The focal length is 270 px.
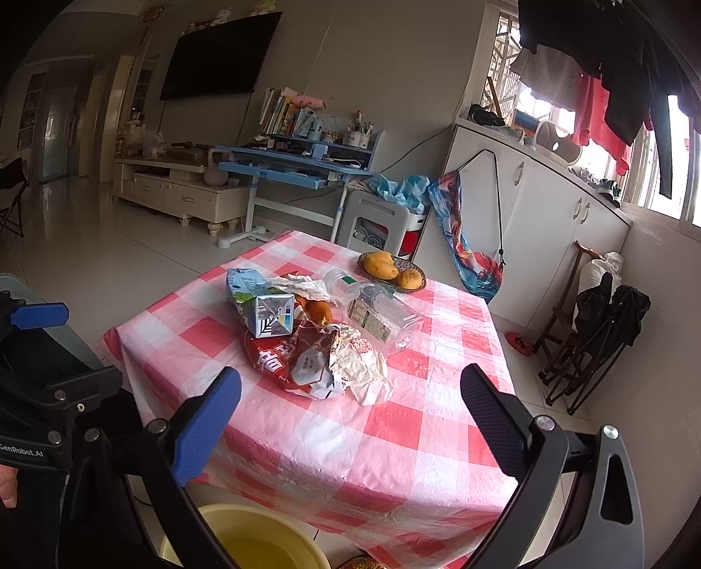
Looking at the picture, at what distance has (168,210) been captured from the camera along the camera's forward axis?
1.531m

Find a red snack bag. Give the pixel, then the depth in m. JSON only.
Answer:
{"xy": [298, 359], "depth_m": 0.249}

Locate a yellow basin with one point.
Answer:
(246, 543)

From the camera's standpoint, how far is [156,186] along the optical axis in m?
1.491

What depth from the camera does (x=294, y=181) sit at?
1.060m

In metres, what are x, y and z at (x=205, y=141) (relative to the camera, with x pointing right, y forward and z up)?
(-1.133, 1.640, 1.204)

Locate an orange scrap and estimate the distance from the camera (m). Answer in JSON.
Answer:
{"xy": [320, 309], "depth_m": 0.330}

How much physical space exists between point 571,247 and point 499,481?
141.9cm

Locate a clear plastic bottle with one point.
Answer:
(381,315)

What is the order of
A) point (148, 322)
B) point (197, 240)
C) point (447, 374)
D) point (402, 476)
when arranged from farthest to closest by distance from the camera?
point (197, 240) → point (447, 374) → point (148, 322) → point (402, 476)

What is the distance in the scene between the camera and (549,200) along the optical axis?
1.018 metres

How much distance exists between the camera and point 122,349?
0.220 meters

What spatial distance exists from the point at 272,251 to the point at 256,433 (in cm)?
37.6

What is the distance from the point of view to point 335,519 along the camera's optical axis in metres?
0.241

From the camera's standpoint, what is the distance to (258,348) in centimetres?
25.2

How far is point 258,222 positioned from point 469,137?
142.9 centimetres

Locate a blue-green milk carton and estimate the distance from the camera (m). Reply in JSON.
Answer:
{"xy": [259, 307], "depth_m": 0.247}

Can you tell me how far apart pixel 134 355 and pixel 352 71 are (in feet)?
5.717

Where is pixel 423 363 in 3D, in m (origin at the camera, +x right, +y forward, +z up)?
(0.095, 0.337, -0.091)

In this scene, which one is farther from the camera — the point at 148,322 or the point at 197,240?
the point at 197,240

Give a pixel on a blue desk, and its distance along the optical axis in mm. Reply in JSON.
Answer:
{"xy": [298, 166], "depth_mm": 1100}

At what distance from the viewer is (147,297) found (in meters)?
0.880

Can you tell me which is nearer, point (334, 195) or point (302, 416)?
point (302, 416)
